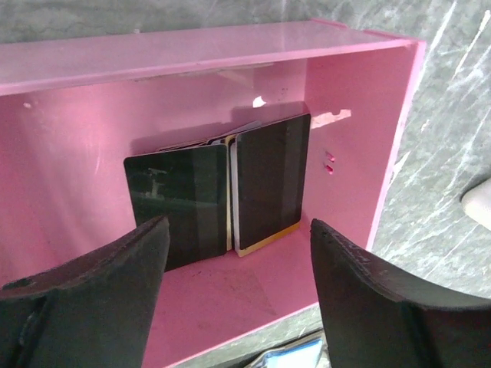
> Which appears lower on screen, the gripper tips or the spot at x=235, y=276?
the spot at x=235, y=276
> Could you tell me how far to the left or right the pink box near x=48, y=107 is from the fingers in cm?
8.7 centimeters to the left
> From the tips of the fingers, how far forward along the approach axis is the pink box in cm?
around 4.0 centimeters
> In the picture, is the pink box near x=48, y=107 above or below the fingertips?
above
